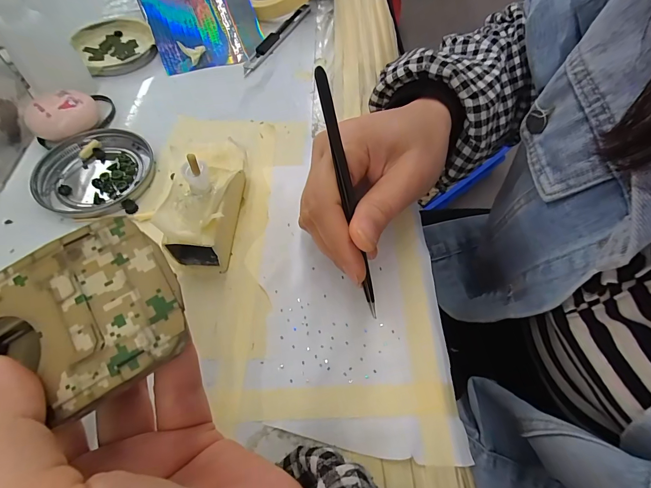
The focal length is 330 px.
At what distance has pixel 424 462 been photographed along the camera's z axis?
0.517 feet

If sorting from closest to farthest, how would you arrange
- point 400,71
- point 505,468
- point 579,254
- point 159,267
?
point 159,267 < point 579,254 < point 400,71 < point 505,468

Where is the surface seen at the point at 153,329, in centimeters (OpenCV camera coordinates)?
(-5.1, 2.5, 9.9)

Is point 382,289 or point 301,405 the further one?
point 382,289

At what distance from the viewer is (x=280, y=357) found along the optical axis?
0.606 feet

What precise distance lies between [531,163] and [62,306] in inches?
10.69

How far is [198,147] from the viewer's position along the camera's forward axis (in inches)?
8.72

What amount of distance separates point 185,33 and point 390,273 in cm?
29.7

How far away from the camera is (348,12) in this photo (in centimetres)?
36.4

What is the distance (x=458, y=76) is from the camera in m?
0.21

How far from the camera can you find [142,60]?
31.5cm

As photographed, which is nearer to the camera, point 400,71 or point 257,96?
point 400,71

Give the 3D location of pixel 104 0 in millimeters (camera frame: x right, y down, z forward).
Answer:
(-257, -283, 388)

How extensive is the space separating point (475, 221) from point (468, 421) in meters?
0.23

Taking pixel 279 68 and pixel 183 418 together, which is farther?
pixel 279 68

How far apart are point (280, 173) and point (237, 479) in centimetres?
19.5

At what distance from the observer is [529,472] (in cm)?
29.8

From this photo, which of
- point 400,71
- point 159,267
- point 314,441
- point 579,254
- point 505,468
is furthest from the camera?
point 505,468

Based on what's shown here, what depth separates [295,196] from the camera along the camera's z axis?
0.793 feet

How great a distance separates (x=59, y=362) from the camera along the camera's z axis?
0.314 feet

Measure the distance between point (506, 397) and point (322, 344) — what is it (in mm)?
166

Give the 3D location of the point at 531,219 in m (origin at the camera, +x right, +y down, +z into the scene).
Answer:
(0.148, -0.017, 0.239)

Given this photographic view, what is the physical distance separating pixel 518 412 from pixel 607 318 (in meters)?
0.09
